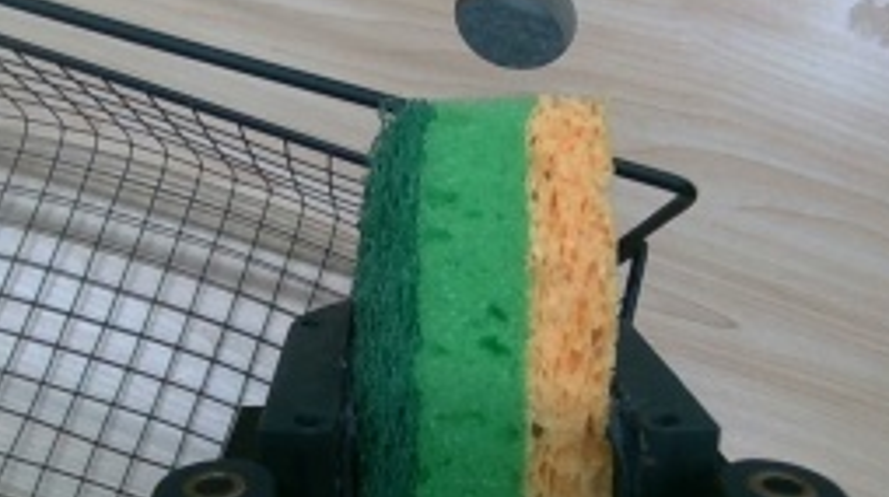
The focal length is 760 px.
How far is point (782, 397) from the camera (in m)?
0.27
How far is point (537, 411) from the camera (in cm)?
7.4
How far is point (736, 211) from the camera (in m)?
0.29
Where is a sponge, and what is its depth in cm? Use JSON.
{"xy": [481, 344], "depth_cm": 7.4}
